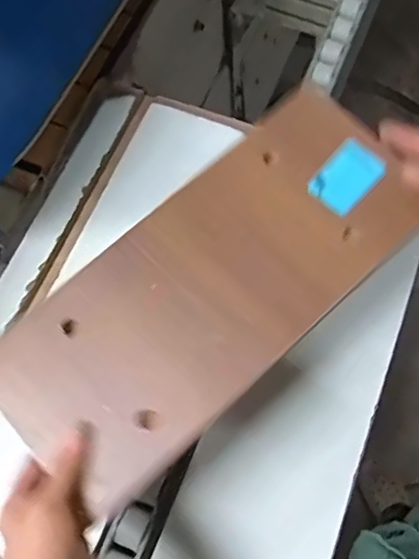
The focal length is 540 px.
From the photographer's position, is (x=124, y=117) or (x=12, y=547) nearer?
(x=12, y=547)

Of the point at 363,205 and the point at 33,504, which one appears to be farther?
the point at 363,205

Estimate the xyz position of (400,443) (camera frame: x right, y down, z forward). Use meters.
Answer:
(0.528, 0.452, 1.430)

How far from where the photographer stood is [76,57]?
79.9cm

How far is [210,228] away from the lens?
453 millimetres

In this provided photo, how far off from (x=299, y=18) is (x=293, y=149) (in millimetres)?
650

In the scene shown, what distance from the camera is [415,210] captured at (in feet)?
1.42

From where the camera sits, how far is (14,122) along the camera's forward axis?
826 mm

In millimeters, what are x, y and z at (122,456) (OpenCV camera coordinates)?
(-64, 132, 402)

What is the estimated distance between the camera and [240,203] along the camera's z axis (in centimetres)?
45.3

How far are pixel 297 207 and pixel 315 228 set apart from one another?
0.081 ft

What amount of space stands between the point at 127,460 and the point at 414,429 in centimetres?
125.3

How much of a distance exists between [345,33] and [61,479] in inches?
25.82

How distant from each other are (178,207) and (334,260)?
0.14m

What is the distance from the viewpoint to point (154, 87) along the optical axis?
834 millimetres

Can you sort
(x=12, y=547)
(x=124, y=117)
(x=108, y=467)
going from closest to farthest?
(x=12, y=547) < (x=108, y=467) < (x=124, y=117)

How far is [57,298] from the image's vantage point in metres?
0.45

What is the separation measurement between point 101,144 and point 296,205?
0.31m

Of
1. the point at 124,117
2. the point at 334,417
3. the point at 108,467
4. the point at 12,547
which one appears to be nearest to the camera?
the point at 12,547

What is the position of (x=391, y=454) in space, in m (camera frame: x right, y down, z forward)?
(0.498, 0.479, 1.419)

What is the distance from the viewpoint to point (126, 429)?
1.335 ft

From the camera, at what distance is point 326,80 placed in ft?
2.30

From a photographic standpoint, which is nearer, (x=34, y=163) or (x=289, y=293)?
(x=289, y=293)
